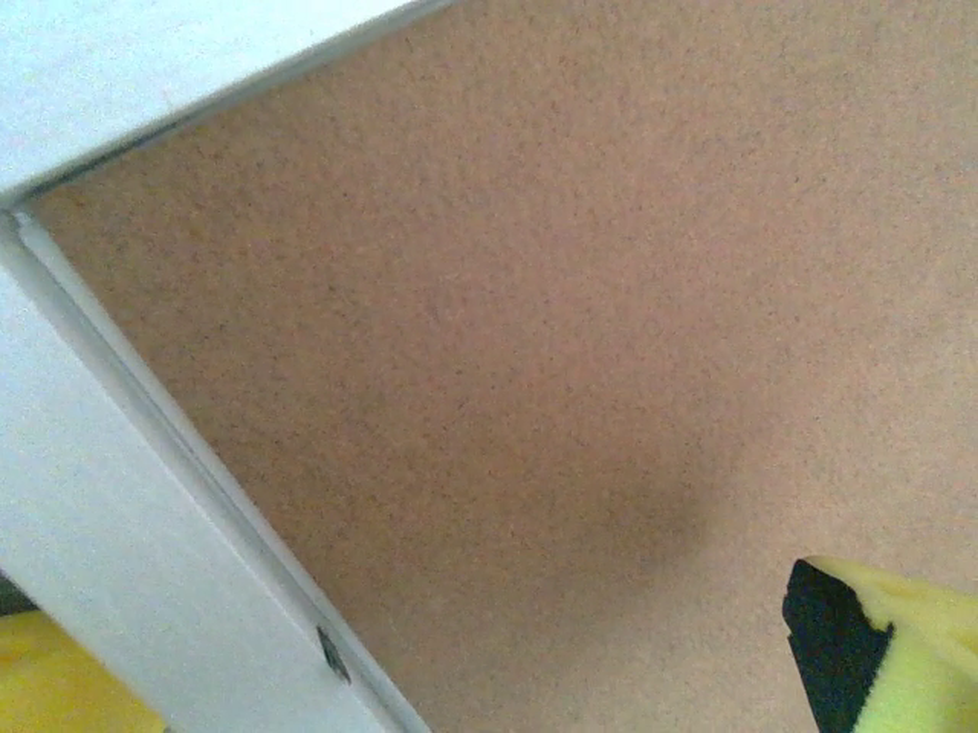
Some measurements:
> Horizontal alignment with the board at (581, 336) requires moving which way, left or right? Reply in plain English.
To center on the board at (581, 336), the arm must translate right.
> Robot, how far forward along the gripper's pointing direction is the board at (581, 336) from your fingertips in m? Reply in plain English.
The forward offset of the board at (581, 336) from the gripper's fingertips along the gripper's pointing direction is 0.03 meters.
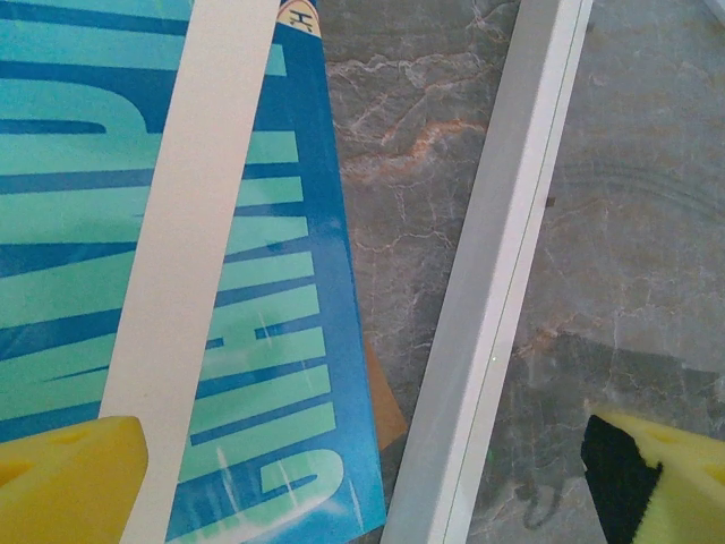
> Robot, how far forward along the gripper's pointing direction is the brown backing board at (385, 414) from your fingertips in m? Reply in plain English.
The forward offset of the brown backing board from the gripper's fingertips along the gripper's pointing direction is 0.06 meters.
